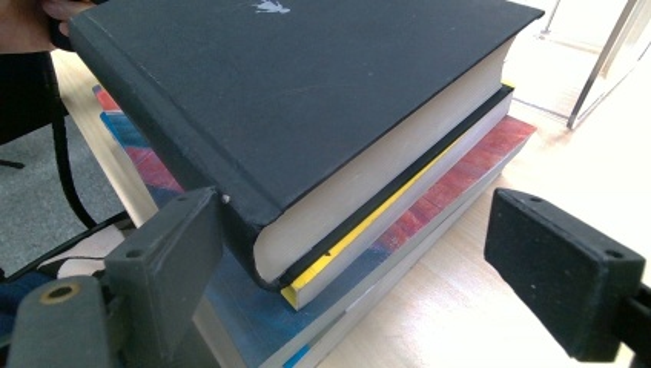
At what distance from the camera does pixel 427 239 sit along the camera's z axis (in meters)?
0.163

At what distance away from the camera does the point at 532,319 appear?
15.5cm

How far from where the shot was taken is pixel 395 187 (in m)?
0.130

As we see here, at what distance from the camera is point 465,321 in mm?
157

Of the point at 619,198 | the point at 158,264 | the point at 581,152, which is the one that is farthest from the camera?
the point at 581,152

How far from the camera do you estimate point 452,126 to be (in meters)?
0.146

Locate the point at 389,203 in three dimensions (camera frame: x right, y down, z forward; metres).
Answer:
(0.025, 0.008, 0.128)

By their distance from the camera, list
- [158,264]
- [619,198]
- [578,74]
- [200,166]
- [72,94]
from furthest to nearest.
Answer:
[72,94] > [578,74] > [619,198] > [200,166] > [158,264]

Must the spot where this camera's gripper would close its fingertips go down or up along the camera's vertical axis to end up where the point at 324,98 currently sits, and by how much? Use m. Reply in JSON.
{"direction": "up", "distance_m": 0.033}

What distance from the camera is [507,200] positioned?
8.4cm

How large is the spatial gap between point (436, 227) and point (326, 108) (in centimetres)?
8.8

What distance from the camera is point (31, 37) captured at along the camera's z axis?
27.0 cm

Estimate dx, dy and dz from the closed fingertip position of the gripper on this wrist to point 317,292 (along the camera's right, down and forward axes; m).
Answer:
(-0.012, 0.033, 0.008)

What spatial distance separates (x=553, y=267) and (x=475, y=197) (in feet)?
0.389

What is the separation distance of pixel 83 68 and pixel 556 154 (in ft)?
1.523

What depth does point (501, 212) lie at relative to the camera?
8.7cm

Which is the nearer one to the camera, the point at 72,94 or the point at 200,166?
the point at 200,166

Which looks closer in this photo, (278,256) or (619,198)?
(278,256)

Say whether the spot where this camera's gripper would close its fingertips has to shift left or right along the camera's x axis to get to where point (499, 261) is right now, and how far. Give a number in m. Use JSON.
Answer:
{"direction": "right", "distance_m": 0.038}

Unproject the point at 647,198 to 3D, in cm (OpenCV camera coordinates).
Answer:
(18.3, 0.9, 18.9)

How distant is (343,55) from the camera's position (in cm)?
12.2

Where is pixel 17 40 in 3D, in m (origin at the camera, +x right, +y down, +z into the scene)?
(-0.246, -0.114, 0.266)

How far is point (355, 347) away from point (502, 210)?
0.336ft

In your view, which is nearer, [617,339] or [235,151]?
[617,339]

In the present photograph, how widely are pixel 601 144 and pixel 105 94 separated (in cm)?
34.1

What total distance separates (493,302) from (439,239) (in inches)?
1.60

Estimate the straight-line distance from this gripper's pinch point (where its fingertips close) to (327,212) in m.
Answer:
0.009
